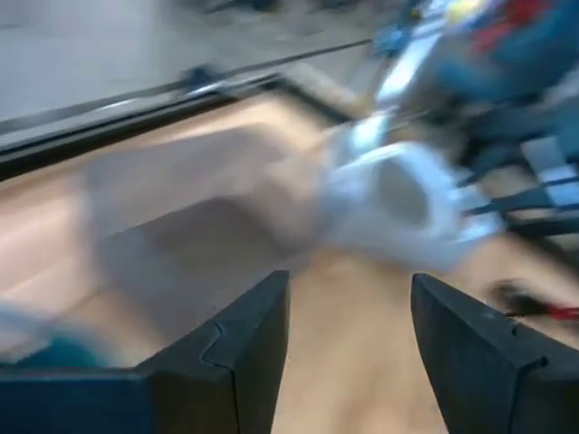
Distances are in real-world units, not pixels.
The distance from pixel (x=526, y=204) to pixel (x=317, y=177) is 0.272 m.
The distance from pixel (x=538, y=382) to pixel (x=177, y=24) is 3.638 m.
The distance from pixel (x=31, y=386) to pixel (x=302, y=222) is 0.418 m.
